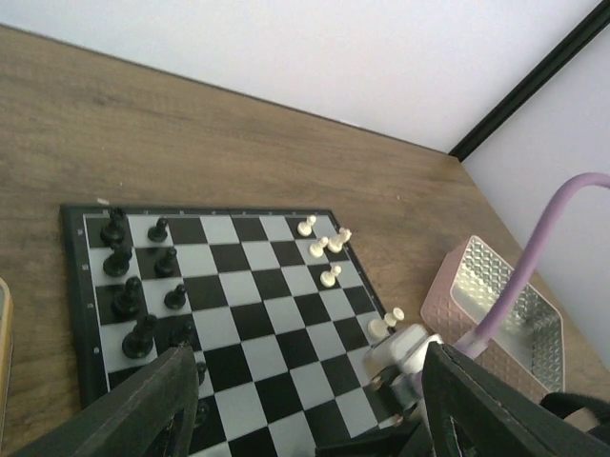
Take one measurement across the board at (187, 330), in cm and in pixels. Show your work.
True span ≈ 24.6 cm
Edge pixels: (72, 329), (366, 332)
Apparent span = √((366 - 72)² + (332 - 329)²) = 294 px
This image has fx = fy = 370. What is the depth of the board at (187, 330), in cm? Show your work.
Distance = focal length × true span / apparent span = 370 × 24.6 / 294 = 31.0 cm
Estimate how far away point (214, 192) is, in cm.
40.4
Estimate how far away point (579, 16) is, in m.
0.688
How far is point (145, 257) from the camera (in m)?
0.297
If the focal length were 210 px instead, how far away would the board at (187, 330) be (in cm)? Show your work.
Distance = focal length × true span / apparent span = 210 × 24.6 / 294 = 17.6 cm
